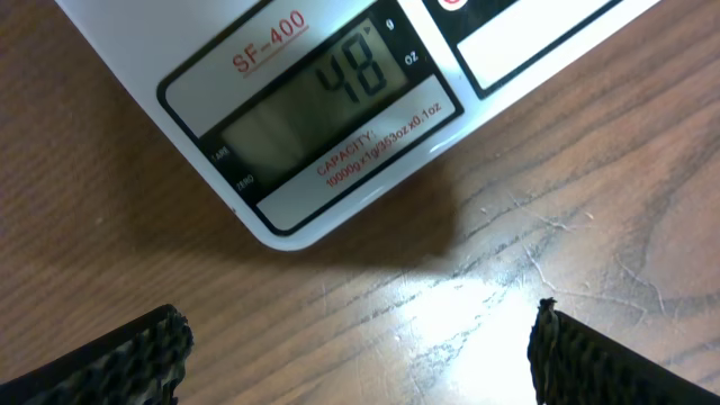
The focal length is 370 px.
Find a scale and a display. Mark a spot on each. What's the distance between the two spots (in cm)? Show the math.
Scale: at (308, 95), depth ≈ 10.2 cm
Display: at (351, 78), depth ≈ 10.2 cm
Difference in the image plane ≈ 1.3 cm
Depth difference = 10.2 − 10.2 = 0.0 cm
Total distance = √(difference in the image plane² + depth difference²) = √(1.3² + 0.0²) = 1.3 cm
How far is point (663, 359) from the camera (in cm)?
14.0
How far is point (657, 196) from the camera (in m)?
0.128
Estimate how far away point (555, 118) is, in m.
0.122
